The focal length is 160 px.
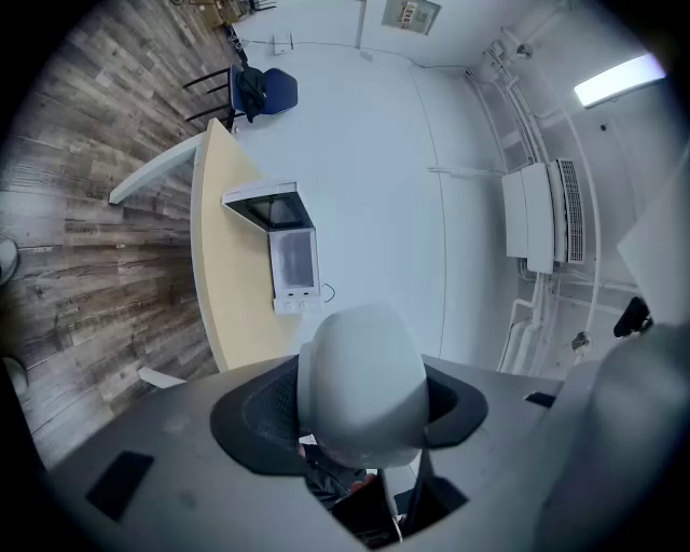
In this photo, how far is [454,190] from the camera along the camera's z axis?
130.9 cm

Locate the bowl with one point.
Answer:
[361, 372]

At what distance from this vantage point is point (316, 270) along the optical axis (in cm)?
75.6

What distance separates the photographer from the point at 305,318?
4.344 feet

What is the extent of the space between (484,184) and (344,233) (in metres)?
1.66

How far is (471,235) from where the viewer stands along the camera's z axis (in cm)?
139.7

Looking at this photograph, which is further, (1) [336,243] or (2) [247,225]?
(1) [336,243]

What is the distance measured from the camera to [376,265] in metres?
1.33

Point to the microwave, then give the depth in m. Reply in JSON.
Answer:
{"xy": [286, 253], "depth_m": 0.744}

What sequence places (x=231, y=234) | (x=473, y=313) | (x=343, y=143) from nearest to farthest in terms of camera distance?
(x=231, y=234)
(x=343, y=143)
(x=473, y=313)

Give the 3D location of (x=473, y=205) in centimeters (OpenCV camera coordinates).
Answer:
(129.7, -71.4, 135.4)

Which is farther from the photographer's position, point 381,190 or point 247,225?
point 381,190

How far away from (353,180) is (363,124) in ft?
1.90

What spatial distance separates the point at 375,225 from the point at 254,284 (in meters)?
1.01

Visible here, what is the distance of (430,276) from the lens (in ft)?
4.60

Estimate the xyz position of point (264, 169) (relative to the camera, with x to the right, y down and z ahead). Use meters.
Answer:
(-0.680, -0.860, 1.112)

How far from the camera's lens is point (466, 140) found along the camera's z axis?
4.046 ft

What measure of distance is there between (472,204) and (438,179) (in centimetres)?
47.4

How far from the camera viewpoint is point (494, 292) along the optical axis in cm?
153.4
